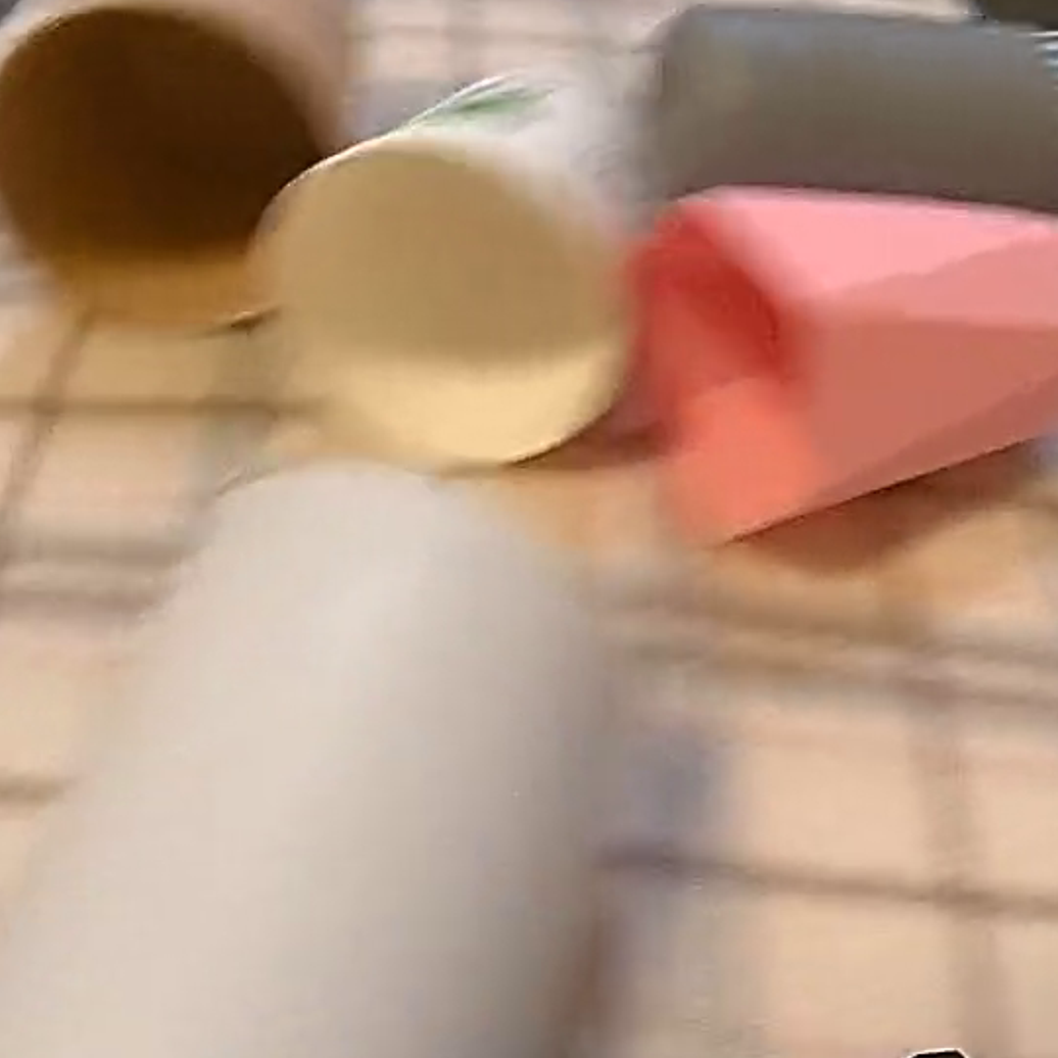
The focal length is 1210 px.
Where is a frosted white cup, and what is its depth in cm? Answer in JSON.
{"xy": [257, 1027], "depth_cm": 11.9}
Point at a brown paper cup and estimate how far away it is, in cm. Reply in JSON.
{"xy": [149, 116], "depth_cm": 30.6}
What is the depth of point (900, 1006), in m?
0.18
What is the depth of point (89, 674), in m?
0.22
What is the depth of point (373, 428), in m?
0.25
